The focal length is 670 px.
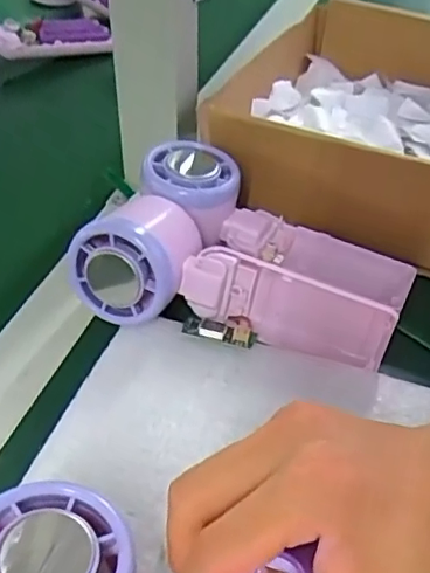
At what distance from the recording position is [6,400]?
33.0 cm

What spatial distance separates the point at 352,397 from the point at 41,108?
1.443 feet

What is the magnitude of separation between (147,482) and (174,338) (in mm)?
86

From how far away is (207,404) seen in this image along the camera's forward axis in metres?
0.320

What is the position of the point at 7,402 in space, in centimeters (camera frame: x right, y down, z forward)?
(-10.2, 5.8, 32.9)

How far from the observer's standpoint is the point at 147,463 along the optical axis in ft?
0.964

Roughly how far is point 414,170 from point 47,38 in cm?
37.2

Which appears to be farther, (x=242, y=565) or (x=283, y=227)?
(x=283, y=227)

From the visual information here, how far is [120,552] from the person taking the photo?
21.1cm

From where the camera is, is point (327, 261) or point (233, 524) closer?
point (233, 524)

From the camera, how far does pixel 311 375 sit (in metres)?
0.332

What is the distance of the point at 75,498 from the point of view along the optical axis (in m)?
0.222

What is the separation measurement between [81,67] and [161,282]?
34.2 centimetres

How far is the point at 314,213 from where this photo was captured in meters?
0.416

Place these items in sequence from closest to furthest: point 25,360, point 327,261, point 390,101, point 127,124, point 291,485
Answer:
1. point 291,485
2. point 25,360
3. point 327,261
4. point 127,124
5. point 390,101

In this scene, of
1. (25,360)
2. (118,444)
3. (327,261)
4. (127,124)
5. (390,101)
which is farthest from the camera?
(390,101)

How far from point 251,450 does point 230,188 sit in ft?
0.689

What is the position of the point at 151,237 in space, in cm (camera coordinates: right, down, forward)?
(-3.1, -2.3, 33.6)

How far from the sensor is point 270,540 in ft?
0.604

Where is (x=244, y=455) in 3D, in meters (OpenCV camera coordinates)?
(0.009, 0.053, 0.204)

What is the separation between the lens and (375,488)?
188mm

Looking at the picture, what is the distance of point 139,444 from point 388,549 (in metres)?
0.144

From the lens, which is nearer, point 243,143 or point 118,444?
point 118,444
